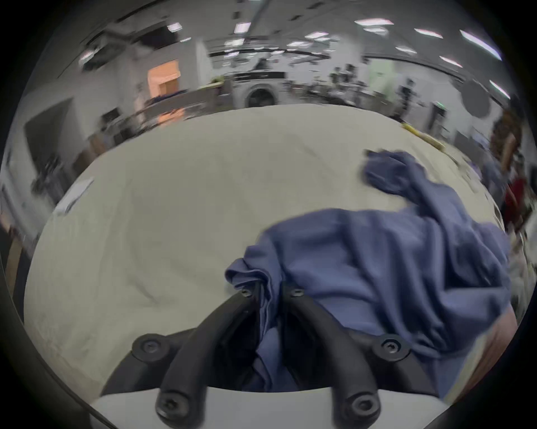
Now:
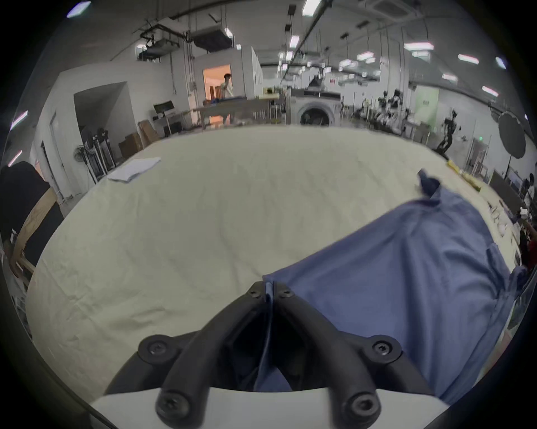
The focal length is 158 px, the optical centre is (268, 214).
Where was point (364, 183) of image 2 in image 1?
[284, 158]
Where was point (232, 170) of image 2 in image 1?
[143, 176]
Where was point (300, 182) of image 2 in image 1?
[204, 173]
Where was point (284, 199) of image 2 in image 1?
[179, 199]
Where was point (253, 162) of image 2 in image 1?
[165, 161]
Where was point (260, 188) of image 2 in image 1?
[160, 191]
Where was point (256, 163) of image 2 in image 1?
[167, 162]
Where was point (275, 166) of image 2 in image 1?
[184, 160]
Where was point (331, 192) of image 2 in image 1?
[236, 178]
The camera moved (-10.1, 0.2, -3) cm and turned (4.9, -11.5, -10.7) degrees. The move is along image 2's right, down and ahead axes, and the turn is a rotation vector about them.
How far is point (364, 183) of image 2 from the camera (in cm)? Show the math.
In image 1: (284, 158)
Lens distortion: too large to triangulate
Depth by eye ≈ 28.4 cm
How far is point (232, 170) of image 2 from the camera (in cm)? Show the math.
In image 1: (143, 176)
Lens distortion: too large to triangulate
Depth by eye ≈ 32.8 cm
